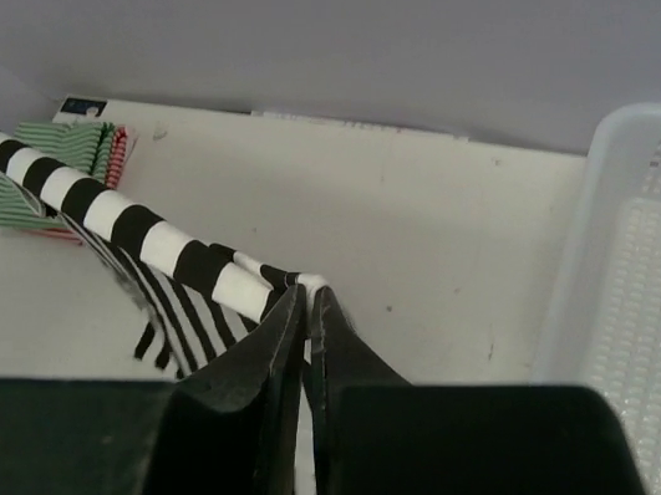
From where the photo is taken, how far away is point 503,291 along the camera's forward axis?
1.627 ft

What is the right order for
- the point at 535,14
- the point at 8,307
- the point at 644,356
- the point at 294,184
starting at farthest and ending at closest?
the point at 8,307 → the point at 294,184 → the point at 644,356 → the point at 535,14

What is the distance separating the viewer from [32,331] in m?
0.697

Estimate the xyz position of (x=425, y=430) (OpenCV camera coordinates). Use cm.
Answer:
(0.6, 1.2, 3.1)

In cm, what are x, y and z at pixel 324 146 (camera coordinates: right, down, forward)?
(-0.8, -13.4, 64.5)

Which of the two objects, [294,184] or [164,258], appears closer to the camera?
[164,258]

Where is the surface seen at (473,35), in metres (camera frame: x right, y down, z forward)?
(0.128, -0.189, 0.431)

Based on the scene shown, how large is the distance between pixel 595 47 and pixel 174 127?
23.10 inches

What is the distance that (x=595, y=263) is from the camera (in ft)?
1.433

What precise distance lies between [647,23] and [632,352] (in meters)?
0.275

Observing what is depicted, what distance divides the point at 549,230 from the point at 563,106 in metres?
0.125

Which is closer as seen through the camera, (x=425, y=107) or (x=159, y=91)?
(x=425, y=107)

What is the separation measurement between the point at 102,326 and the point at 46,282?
0.479 ft

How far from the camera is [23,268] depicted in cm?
75.5

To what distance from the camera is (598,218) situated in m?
0.424

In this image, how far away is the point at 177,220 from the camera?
683mm

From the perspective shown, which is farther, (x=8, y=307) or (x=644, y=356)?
(x=8, y=307)

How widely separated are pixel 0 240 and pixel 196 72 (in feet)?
1.476

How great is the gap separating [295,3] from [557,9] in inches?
9.39

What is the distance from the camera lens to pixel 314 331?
104 millimetres

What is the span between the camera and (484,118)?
536 millimetres

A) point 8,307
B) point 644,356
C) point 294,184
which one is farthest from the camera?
point 8,307

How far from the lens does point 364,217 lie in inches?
22.99
